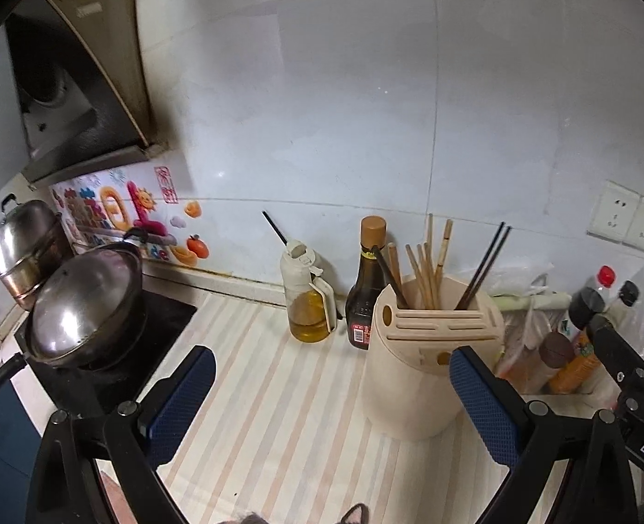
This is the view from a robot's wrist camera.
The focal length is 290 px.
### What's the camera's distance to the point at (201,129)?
0.370 m.

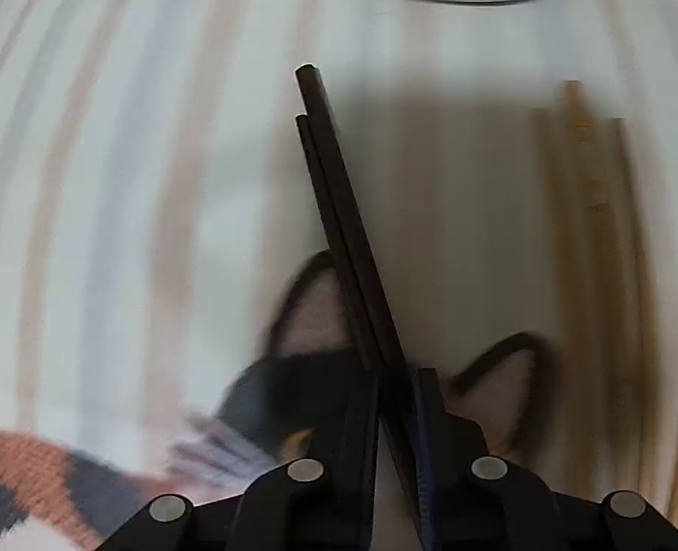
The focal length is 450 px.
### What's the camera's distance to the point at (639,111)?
0.140 m.

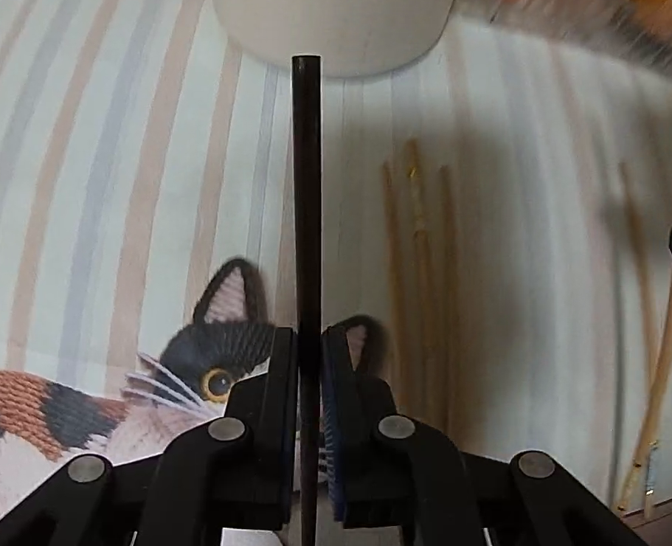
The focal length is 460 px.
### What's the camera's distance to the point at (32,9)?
0.233 m.

